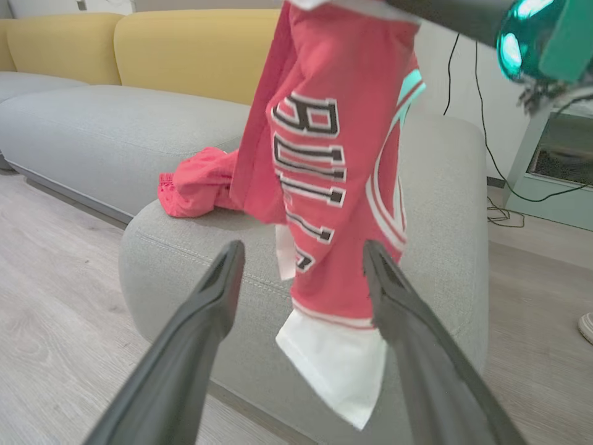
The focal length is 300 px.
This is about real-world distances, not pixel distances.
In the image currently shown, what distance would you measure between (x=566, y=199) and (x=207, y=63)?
1.571m

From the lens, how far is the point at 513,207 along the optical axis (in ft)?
3.978

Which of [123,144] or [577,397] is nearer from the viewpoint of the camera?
[577,397]

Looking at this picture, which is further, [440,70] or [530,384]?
[440,70]

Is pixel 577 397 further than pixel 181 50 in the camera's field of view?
No

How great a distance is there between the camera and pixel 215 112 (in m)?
1.012

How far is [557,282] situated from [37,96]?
1.982 metres

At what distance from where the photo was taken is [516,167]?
1191 mm

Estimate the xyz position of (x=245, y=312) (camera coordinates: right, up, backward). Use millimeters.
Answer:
(-66, -115, -395)

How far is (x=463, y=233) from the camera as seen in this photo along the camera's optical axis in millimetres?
443

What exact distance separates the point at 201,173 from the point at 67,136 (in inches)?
34.09

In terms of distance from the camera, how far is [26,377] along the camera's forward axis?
621mm

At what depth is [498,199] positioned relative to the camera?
4.163 ft

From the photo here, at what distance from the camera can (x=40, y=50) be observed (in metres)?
1.918

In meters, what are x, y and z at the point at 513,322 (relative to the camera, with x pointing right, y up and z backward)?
(0.544, -0.253, -0.726)

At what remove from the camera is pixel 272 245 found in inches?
16.43

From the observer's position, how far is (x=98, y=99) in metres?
1.141

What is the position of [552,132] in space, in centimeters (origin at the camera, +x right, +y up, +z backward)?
(94.6, 33.2, -103.4)

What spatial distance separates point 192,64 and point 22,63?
1726mm

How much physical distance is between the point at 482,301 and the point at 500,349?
42.9 cm

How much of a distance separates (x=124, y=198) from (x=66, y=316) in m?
0.346

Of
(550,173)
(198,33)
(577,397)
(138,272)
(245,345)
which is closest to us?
(245,345)

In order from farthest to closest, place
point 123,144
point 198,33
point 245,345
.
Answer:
1. point 198,33
2. point 123,144
3. point 245,345
